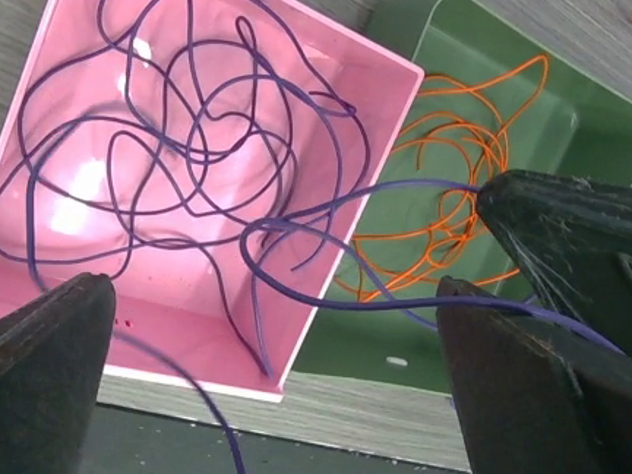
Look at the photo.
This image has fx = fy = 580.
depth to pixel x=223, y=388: 256 mm
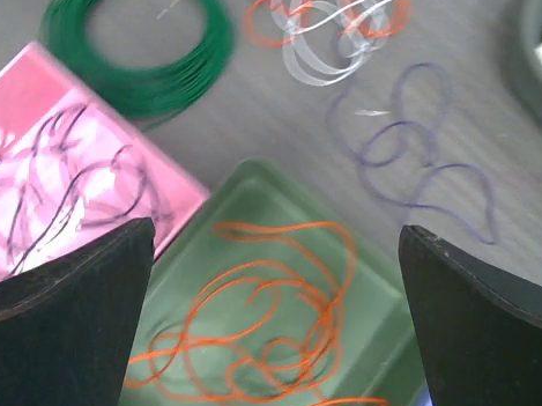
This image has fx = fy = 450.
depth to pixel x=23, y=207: 335 mm
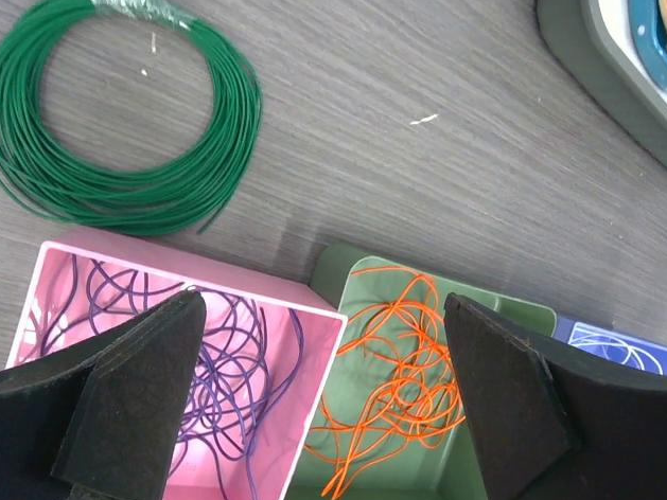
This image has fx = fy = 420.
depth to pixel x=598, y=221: 395 mm
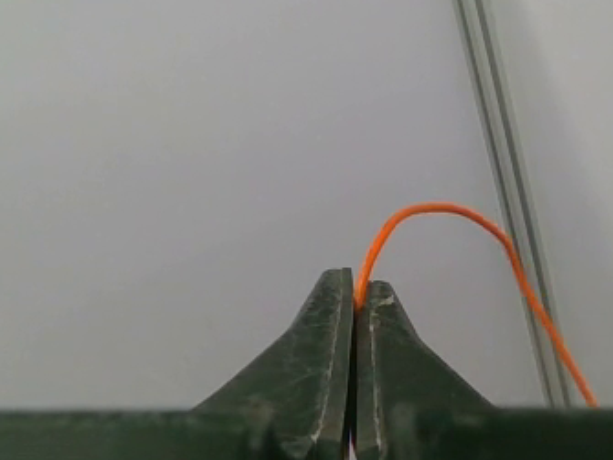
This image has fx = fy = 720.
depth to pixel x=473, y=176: 824 mm
